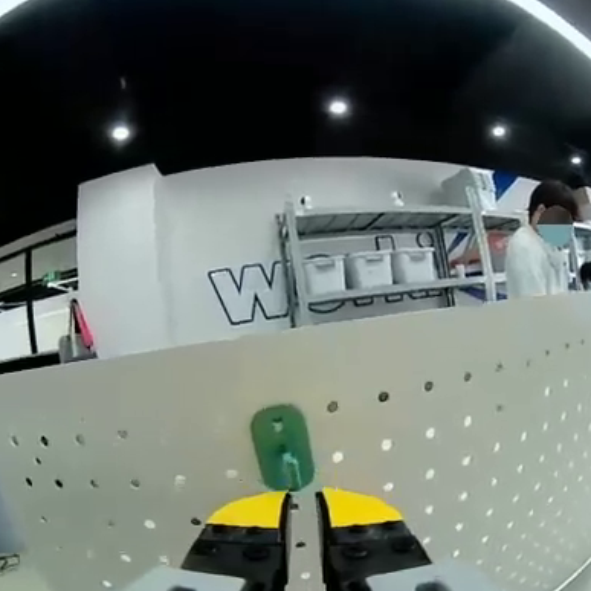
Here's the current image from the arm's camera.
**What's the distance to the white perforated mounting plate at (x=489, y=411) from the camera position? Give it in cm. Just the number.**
16.3

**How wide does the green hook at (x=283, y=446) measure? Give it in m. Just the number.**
0.027

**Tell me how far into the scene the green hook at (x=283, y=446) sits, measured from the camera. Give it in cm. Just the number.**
14.6

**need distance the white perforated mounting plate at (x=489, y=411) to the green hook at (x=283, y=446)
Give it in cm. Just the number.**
12.1

